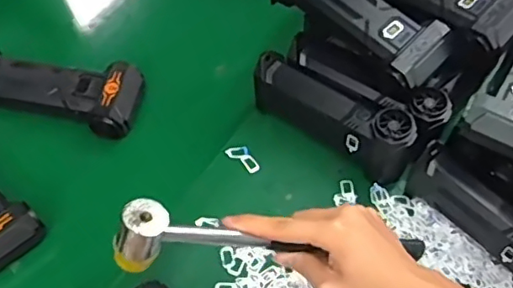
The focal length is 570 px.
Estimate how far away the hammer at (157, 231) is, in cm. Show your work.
Opposite edges: (114, 253), (419, 240)
Physical size across the view ≈ 22.4 cm
Size in pixels = √((419 − 114)² + (253 − 240)²) = 305 px
Distance from the camera = focal length × physical size / size in pixels = 570 × 22.4 / 305 = 41.9 cm
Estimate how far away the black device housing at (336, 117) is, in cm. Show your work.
Opposite edges: (254, 82), (413, 153)
Physical size across the view ≈ 16.0 cm
Size in pixels = √((413 − 254)² + (153 − 82)²) = 174 px
Distance from the camera = focal length × physical size / size in pixels = 570 × 16.0 / 174 = 52.4 cm
